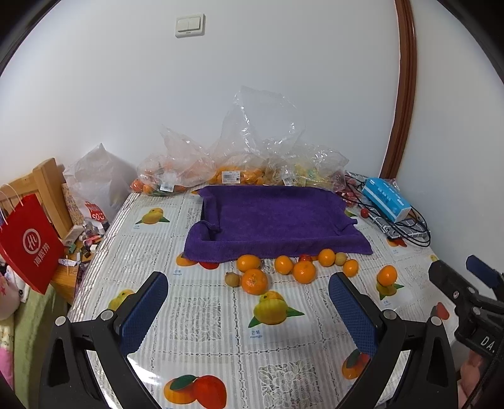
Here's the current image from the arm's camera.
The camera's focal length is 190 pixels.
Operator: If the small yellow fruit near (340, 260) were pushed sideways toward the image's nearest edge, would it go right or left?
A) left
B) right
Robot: B) right
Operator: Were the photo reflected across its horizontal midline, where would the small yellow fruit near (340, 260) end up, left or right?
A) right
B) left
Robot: A) right
